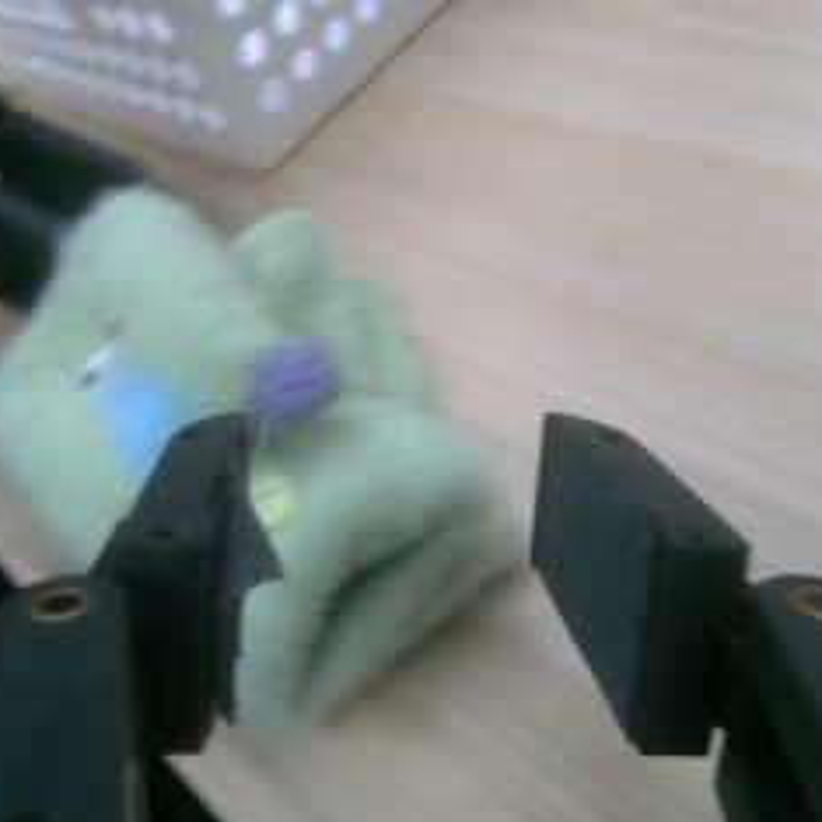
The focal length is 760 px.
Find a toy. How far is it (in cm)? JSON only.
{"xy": [180, 334], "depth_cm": 14.5}
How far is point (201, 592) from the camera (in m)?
0.071
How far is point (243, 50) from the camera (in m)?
0.218
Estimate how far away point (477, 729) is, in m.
0.136
